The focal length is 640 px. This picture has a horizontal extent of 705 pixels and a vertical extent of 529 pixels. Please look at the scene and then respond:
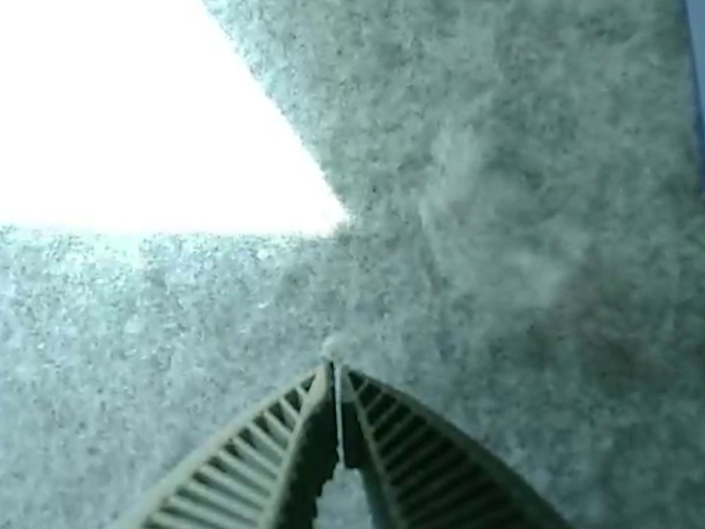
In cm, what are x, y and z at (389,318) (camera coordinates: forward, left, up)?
(14.9, -0.9, -1.2)

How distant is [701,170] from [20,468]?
18.4 cm

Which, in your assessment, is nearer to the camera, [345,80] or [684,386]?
[684,386]

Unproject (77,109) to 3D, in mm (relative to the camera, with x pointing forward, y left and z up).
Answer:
(197, 80, 45)

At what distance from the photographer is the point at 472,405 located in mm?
138

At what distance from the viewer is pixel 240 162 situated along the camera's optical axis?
0.173m

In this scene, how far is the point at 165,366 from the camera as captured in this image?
0.556 ft

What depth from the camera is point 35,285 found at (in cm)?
19.0

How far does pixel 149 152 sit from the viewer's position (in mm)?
185

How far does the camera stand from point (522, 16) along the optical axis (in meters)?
0.151

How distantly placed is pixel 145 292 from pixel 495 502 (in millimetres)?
120

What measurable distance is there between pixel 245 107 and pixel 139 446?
9.2cm

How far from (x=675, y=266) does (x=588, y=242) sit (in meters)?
0.018

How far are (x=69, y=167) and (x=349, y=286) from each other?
96 millimetres

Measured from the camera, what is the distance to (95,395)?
0.176m

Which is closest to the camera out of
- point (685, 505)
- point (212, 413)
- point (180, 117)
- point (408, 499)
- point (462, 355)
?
point (408, 499)

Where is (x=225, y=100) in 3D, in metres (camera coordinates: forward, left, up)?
(0.179, 0.034, 0.044)

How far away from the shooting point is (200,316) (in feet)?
0.553

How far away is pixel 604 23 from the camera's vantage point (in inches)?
5.65

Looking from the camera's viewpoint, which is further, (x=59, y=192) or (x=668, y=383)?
(x=59, y=192)

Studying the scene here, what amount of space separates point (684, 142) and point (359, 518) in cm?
10.6

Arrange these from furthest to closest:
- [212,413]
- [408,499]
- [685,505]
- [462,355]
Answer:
[212,413] → [462,355] → [685,505] → [408,499]
